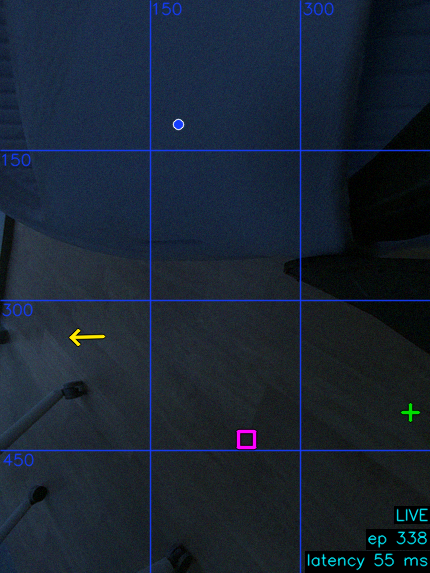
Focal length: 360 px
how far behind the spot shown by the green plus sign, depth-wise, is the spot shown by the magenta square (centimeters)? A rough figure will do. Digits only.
18
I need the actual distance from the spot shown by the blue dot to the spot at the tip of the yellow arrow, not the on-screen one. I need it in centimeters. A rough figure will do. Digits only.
109
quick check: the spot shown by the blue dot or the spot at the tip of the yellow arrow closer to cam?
spot shown by the blue dot
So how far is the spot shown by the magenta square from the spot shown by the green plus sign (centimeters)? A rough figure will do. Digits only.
30
